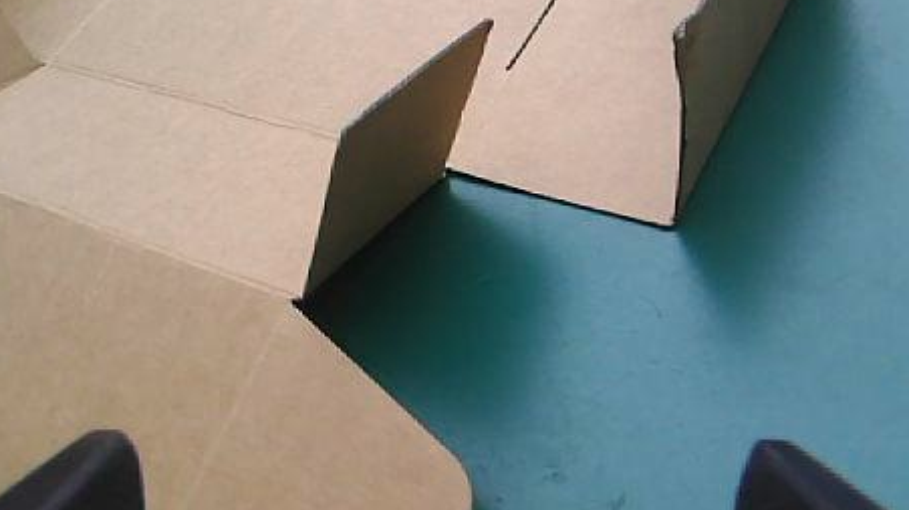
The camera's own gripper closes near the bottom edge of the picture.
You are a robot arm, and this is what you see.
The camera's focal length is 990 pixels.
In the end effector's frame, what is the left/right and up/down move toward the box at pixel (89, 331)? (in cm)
left by 13.9 cm and down by 10.4 cm
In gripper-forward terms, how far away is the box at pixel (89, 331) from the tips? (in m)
0.265 m
